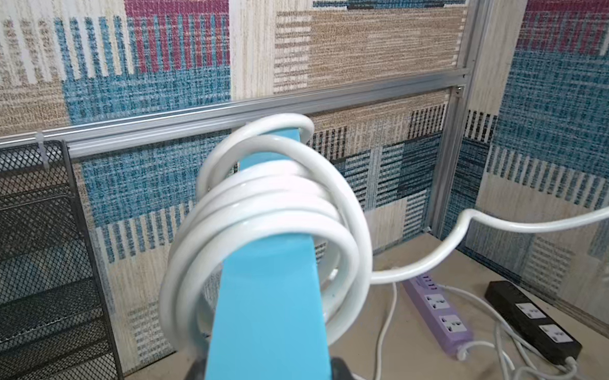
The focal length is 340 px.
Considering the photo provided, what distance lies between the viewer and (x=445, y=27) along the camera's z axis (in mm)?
723

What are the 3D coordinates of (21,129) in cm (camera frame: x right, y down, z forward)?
(-29.1, -5.8, 32.2)

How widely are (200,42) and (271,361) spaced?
0.416 m

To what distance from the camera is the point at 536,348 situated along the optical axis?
0.635m

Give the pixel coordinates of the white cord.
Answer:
(272, 205)

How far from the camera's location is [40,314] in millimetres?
393

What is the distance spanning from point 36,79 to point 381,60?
537mm

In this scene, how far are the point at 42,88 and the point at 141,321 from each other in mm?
340

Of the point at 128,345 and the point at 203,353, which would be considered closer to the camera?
the point at 203,353

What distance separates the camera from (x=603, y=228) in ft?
2.257

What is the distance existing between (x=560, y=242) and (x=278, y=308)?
0.834 meters

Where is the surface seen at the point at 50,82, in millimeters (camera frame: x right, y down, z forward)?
(-262, -104, 325)

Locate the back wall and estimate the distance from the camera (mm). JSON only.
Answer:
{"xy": [167, 67], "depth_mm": 401}

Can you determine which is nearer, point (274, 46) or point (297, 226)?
point (297, 226)

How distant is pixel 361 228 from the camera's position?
13.6 cm

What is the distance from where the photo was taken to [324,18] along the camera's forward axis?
0.533m

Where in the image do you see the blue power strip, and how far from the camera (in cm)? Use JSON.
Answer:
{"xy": [267, 305], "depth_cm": 9.7}

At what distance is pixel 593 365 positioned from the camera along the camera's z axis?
2.041 feet

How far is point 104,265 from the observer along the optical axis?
44.1 cm

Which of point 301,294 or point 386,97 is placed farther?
point 386,97
